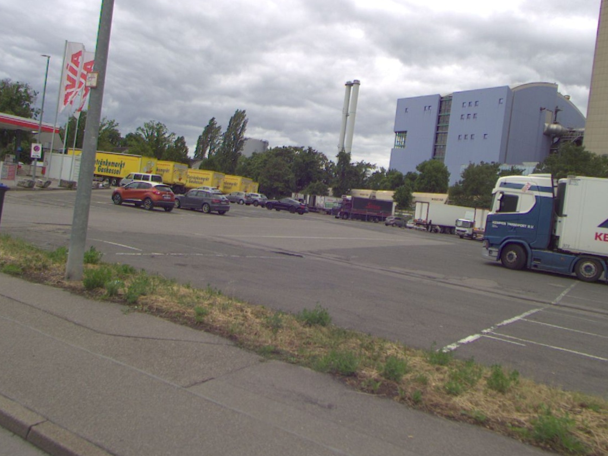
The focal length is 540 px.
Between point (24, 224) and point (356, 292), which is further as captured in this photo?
point (24, 224)

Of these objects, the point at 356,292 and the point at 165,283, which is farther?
the point at 356,292

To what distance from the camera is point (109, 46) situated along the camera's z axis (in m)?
7.03

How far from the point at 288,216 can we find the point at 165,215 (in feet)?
59.1

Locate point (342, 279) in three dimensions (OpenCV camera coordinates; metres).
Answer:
(0.89, 1.15, 12.43)

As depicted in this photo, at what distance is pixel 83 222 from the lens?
279 inches

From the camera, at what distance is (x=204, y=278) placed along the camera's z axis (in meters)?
9.26

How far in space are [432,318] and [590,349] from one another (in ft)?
7.54

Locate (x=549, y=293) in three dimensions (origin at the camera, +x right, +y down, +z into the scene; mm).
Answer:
(7556, 1949, 16535)

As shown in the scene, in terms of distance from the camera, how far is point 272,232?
26364 millimetres

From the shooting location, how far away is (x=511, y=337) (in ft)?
26.2

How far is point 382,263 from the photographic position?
757 inches

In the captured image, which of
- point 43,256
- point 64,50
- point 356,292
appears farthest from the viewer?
point 64,50

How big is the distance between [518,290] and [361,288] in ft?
25.5

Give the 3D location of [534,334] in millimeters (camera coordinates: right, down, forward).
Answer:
(3682, 1625, 8579)

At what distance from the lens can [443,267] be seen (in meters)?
20.1

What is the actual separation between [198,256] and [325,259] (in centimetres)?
619

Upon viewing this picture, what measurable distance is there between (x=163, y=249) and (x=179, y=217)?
1609cm

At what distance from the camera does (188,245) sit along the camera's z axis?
1501cm

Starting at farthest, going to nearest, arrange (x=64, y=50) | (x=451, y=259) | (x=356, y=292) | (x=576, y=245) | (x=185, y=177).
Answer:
(x=185, y=177) → (x=64, y=50) → (x=451, y=259) → (x=576, y=245) → (x=356, y=292)

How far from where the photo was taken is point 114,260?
9.95 m

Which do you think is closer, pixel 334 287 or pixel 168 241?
pixel 334 287

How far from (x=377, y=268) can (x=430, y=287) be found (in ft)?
11.3
